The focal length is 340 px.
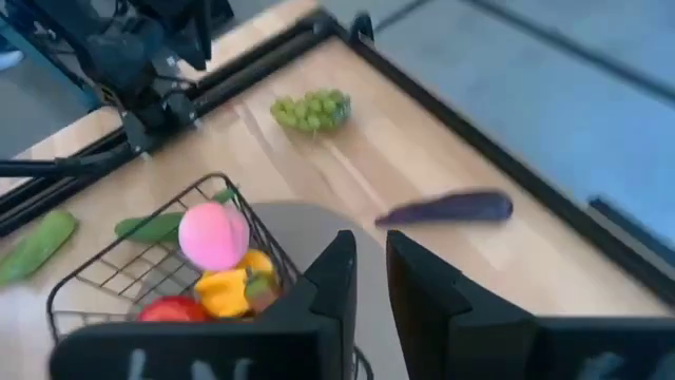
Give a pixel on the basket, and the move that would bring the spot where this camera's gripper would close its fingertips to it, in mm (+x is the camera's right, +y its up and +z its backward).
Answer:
[138,268], offset (-299, -100, -383)

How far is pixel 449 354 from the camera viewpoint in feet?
0.198

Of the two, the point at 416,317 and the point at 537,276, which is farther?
the point at 537,276

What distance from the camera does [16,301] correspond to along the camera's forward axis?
505 millimetres

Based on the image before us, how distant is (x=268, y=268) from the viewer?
397mm

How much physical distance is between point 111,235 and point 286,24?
522 mm

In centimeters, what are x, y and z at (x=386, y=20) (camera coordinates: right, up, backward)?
(30.0, 98.9, -200.1)

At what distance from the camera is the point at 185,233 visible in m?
0.362

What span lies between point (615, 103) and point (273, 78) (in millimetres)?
1526

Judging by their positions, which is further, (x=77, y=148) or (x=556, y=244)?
(x=77, y=148)

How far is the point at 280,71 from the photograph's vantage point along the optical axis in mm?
652

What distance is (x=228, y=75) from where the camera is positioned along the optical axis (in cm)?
65.5

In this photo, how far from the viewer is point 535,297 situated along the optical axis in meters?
0.372

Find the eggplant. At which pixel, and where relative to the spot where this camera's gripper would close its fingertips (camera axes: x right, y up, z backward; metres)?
[448, 207], offset (0.128, -0.006, -0.307)

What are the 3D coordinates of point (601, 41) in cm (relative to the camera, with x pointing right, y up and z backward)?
(128.3, 70.2, -161.4)

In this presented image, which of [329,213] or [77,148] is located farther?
[77,148]

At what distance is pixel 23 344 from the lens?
46.7cm

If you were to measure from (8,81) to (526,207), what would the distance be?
328.8 cm

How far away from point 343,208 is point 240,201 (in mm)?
147
